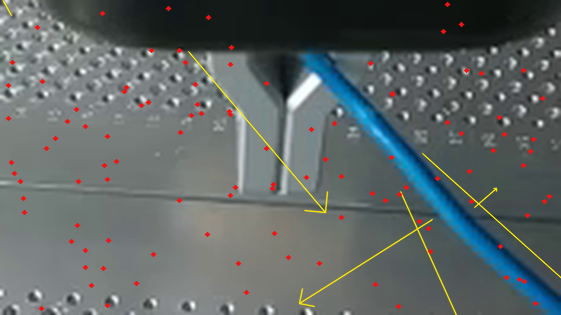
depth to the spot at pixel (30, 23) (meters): 0.62
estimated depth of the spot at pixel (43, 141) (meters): 0.56
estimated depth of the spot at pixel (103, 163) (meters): 0.55
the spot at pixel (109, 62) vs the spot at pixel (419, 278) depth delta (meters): 0.08
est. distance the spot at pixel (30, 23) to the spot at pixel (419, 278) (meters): 0.30
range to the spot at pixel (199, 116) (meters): 0.58
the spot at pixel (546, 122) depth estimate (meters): 0.59
